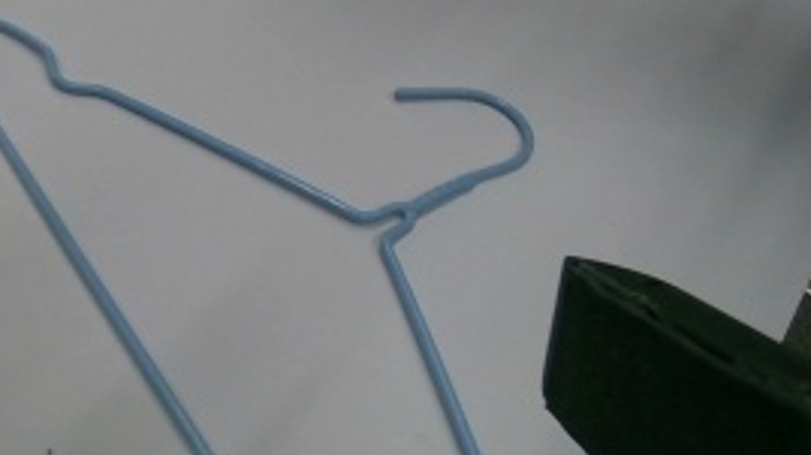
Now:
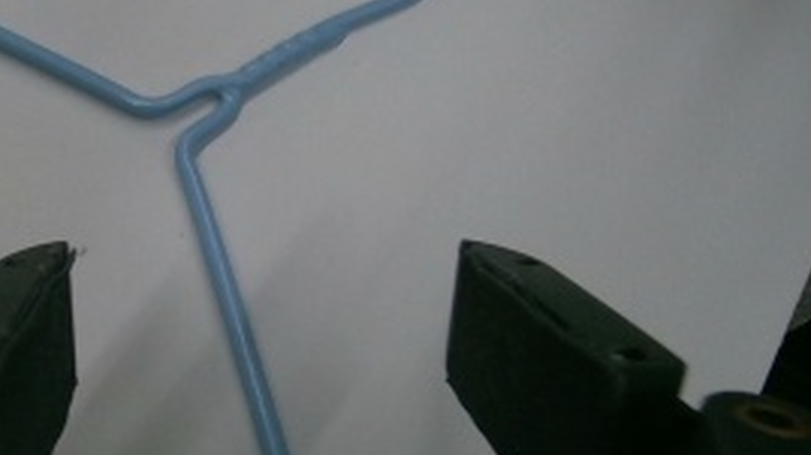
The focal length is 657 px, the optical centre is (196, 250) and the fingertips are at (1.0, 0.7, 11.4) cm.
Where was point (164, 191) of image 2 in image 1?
[374, 266]
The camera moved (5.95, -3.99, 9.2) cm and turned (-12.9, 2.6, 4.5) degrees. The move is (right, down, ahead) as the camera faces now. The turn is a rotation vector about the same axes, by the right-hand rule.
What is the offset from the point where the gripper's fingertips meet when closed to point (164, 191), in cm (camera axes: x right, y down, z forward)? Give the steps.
Same point in image 1: (374, 266)
Lens distortion: small
With the camera's turn undone = (374, 266) rotated by (12.9, -2.6, -4.5) degrees = (341, 104)
Shift in x = 341 - 164 = 177 px
Pixels from centre = 341 - 196 = 145 px
Depth = (focal length · move right - pixels from centre · move ahead) / shift = (657 · 5.95 - 145 · 9.2) / 177 = (3909.15 - 1334) / 177 = 2575.15 / 177 = 14.5 cm
Right of the camera = (x - centre x) · depth / focal length = (164 - 196) · 14.5 / 657 = -0.7 cm
Down from the camera = (y - centre y) · depth / focal length = (191 - 250) · 14.5 / 657 = -1.3 cm
From the fingertips = (right, down, depth) - fingertips = (-0.7, -1.3, 14.5) - (1.0, 0.7, 11.4) = (-1.7, -2.0, 3.1) cm
Would the fingertips close on that exact spot? no
